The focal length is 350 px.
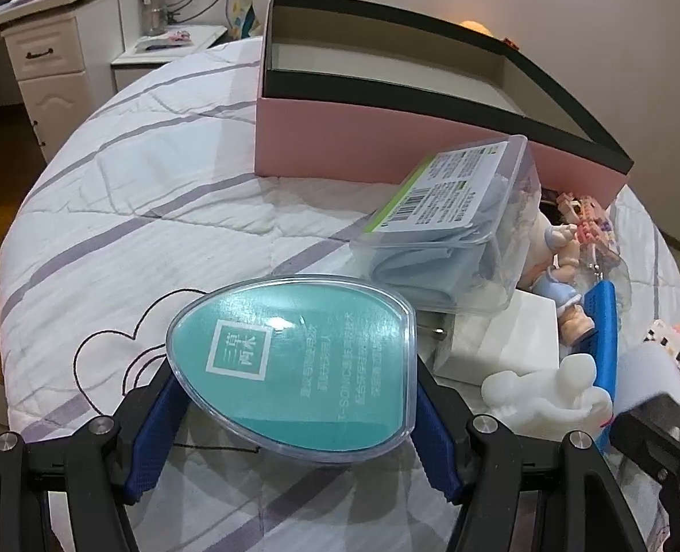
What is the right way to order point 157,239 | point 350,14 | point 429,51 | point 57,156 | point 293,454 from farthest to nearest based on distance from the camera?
1. point 429,51
2. point 350,14
3. point 57,156
4. point 157,239
5. point 293,454

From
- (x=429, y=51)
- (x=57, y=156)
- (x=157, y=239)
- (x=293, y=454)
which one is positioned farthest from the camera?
(x=429, y=51)

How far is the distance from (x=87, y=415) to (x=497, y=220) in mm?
156

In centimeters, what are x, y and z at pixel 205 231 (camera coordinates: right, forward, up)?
(-5.7, 14.4, 1.9)

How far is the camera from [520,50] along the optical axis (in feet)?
3.583

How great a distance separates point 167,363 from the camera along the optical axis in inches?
3.69

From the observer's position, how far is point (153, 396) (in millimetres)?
81

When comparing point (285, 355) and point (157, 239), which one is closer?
point (285, 355)

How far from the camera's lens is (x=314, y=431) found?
0.080 m

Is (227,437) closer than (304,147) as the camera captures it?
Yes

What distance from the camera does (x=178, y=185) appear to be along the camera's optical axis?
156 millimetres

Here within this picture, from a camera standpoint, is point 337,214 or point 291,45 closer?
point 337,214

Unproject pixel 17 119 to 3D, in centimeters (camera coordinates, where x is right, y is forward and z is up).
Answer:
(-171.5, 116.9, 85.6)

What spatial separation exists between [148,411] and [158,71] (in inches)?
11.05

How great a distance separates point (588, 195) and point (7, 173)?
180.6 cm

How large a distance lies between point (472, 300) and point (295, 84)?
0.116 metres

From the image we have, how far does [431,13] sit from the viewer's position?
101.8 cm

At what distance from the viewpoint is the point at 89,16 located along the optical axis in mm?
591

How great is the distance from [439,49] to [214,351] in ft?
1.290

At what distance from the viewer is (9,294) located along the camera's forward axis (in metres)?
0.104

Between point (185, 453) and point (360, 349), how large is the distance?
0.209ft

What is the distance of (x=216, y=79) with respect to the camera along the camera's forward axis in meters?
0.230

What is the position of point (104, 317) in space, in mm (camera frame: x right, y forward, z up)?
(-87, 110, -16)
